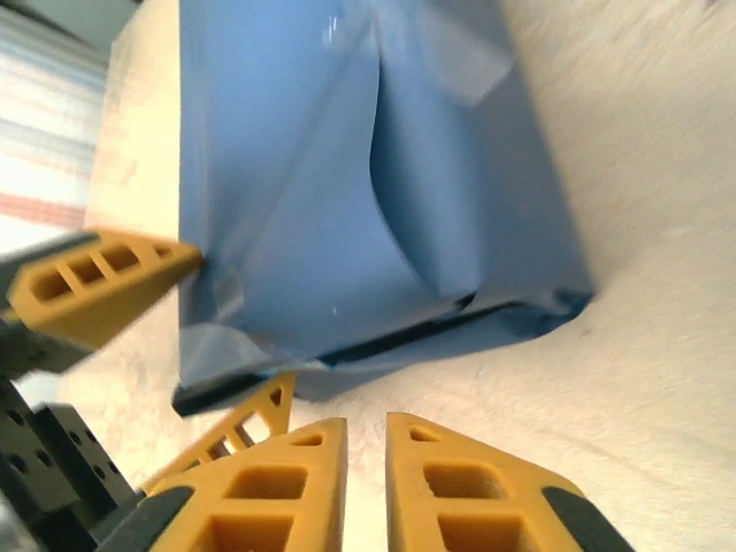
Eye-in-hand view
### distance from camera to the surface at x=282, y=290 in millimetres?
roughly 122mm

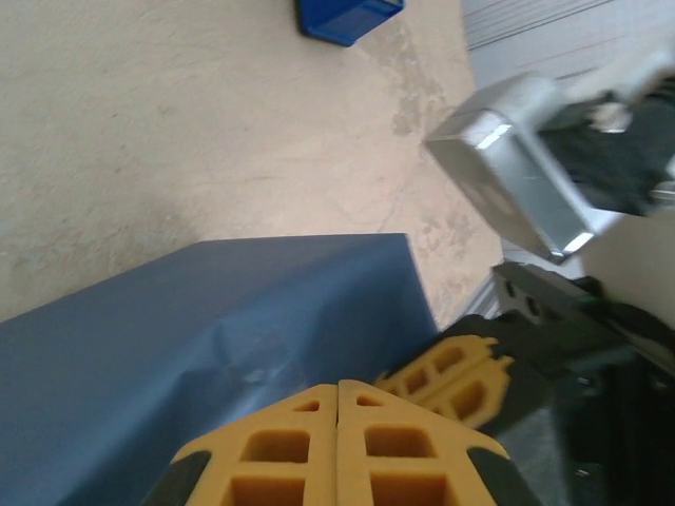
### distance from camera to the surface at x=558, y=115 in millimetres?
roughly 82mm

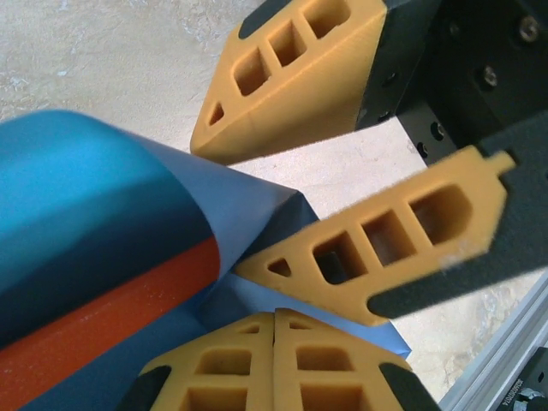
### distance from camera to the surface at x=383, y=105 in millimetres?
roughly 122mm

